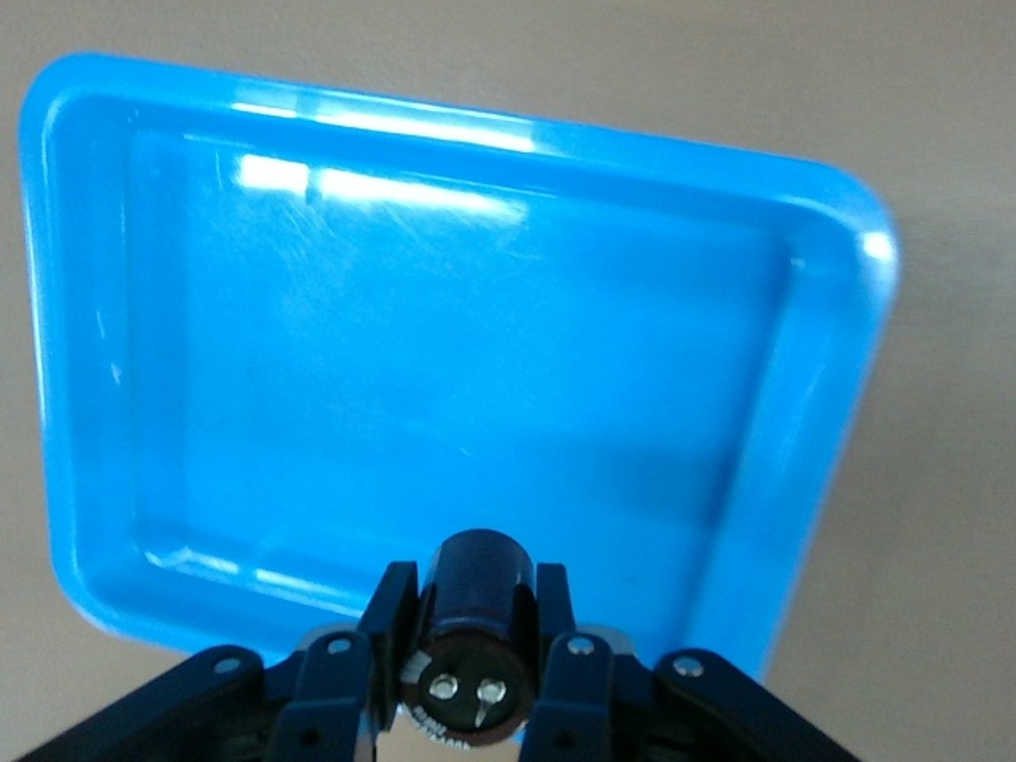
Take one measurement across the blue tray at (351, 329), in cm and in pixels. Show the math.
True size ≈ 33.0 cm
Edge pixels: (37, 337), (835, 453)
Apparent size = √((835 - 37)² + (453 - 337)²) = 806 px
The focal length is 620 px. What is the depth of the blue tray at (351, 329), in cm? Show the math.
Depth = focal length · true size / apparent size = 620 · 33.0 / 806 = 25.4 cm
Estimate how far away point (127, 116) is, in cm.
24.6
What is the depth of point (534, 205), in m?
0.244
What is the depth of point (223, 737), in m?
0.104
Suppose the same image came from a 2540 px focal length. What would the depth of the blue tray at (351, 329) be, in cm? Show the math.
Depth = focal length · true size / apparent size = 2540 · 33.0 / 806 = 104.0 cm
